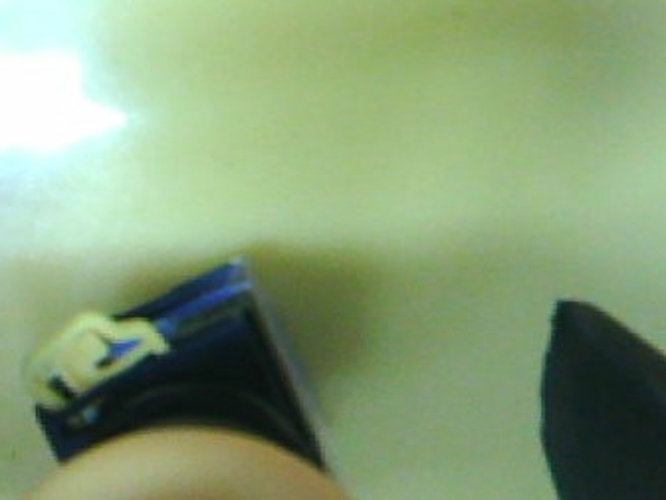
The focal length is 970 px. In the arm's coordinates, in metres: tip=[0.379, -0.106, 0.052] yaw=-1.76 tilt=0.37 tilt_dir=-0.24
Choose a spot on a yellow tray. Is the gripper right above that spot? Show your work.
Yellow tray: pixel (468, 62)
Spot straight below the gripper: (264, 387)
Gap right in the image ≈ 0.034 m
Gap up in the image ≈ 0.040 m
Image right, in the arm's axes = (cos(yaw), sin(yaw)) = (cos(-1.76), sin(-1.76)) = (-0.188, -0.982)
Image up, in the arm's axes = (-sin(yaw), cos(yaw)) = (0.982, -0.188)
Move = gap right · image right + gap up · image up = 0.034 · (-0.188, -0.982) + 0.040 · (0.982, -0.188) = (0.033, -0.041) m
New position = tip + move = (0.379, -0.106) + (0.033, -0.041) = (0.412, -0.147) m
Length of the move = √(0.033² + (-0.041)²) = 0.053 m
Lined up (within 0.02 m)? 0.053 ≥ 0.02, so no
